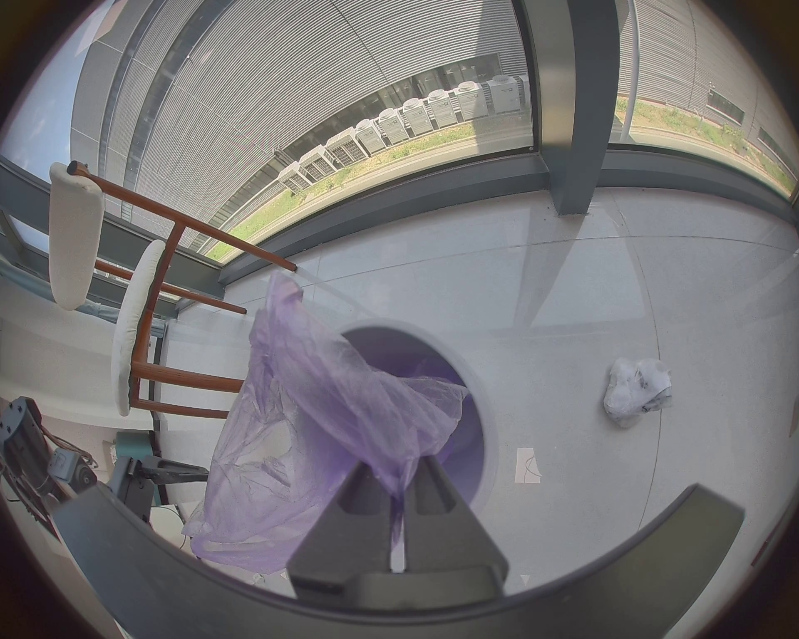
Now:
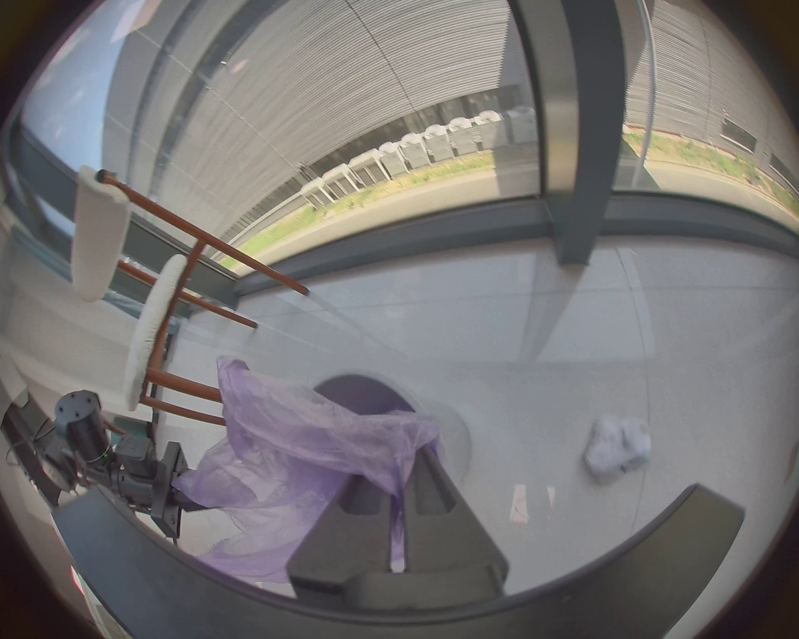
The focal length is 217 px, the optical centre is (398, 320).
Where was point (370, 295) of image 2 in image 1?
[363, 262]
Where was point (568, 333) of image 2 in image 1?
[572, 281]
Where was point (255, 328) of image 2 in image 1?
[244, 315]
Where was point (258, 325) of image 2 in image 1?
[247, 311]
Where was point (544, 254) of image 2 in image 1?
[541, 206]
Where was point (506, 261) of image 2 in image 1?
[502, 215]
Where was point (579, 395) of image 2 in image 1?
[589, 343]
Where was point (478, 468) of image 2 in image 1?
[495, 426]
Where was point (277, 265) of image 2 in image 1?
[261, 244]
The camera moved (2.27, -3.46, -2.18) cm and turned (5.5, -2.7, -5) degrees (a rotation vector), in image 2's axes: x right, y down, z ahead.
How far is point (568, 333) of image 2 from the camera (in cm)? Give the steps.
Match in image 1: (572, 281)
Lens distortion: too large to triangulate
Depth ≈ 33.7 cm
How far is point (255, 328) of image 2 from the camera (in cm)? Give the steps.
Match in image 1: (244, 315)
Lens distortion: too large to triangulate
Depth ≈ 86.5 cm
